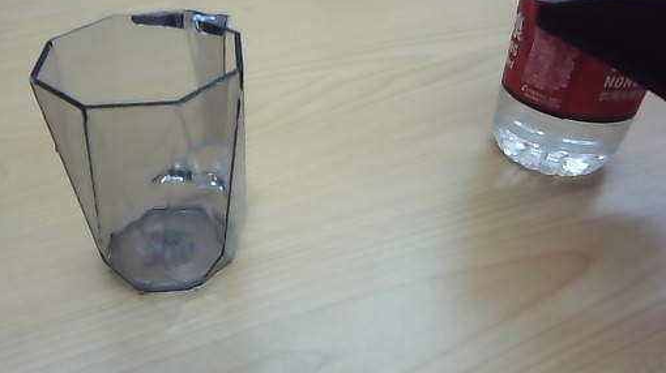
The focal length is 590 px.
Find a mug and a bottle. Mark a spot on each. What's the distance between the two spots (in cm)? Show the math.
Mug: pixel (145, 162), depth ≈ 21.4 cm
Bottle: pixel (562, 115), depth ≈ 29.9 cm
Difference across the image ≈ 19.5 cm
Depth difference = 29.9 − 21.4 = 8.5 cm
Straight-line distance = √(difference across the image² + depth difference²) = √(19.5² + 8.5²) = 21.3 cm
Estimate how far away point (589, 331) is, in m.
0.243
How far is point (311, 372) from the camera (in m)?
0.231
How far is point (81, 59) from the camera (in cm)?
24.3
